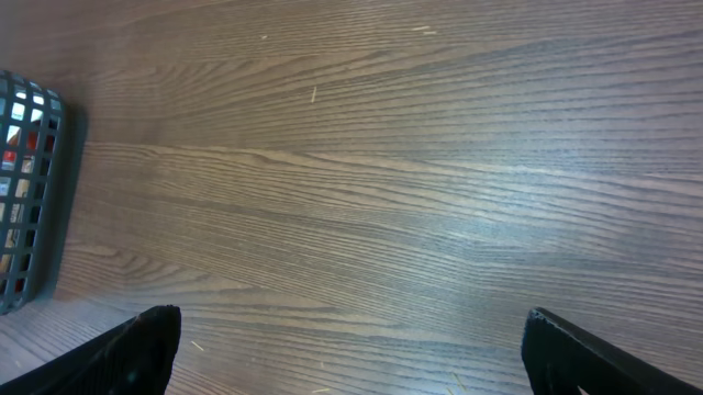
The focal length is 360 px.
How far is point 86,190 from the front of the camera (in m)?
0.58

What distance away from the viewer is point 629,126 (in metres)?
0.29

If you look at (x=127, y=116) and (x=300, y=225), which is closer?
(x=300, y=225)

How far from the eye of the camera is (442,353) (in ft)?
1.08

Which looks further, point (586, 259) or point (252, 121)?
point (252, 121)

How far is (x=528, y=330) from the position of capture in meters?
0.09

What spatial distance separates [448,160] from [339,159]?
0.12m

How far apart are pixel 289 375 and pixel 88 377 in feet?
1.20

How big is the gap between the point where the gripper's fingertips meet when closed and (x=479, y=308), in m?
0.27

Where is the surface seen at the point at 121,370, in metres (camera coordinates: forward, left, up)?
(0.073, 0.047, -0.036)

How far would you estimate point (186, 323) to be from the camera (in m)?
0.46

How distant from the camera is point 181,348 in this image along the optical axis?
457 mm

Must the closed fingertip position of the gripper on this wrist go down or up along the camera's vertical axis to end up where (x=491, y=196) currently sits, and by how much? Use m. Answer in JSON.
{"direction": "up", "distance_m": 0.034}

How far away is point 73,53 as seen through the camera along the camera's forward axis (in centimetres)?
64.5

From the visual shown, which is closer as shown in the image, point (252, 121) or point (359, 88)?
point (359, 88)

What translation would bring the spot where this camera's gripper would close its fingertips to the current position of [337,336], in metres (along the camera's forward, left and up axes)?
(0.280, 0.011, -0.113)

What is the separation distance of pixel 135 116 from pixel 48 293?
33.1cm

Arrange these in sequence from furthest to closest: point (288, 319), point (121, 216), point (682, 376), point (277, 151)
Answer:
point (121, 216) > point (277, 151) > point (288, 319) > point (682, 376)

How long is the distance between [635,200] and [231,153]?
429 millimetres

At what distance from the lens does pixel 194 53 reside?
1.690ft

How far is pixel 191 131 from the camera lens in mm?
498

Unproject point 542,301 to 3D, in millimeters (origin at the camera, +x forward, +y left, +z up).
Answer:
(304, -167, -91)

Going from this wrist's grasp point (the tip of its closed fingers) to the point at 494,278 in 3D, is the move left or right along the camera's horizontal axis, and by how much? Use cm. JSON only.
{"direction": "right", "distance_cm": 13.3}

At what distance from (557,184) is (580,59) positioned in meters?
0.12

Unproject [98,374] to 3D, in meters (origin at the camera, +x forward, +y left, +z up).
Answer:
(0.067, 0.047, -0.034)

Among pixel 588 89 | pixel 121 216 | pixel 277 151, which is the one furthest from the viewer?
pixel 121 216

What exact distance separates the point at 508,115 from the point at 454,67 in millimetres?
75
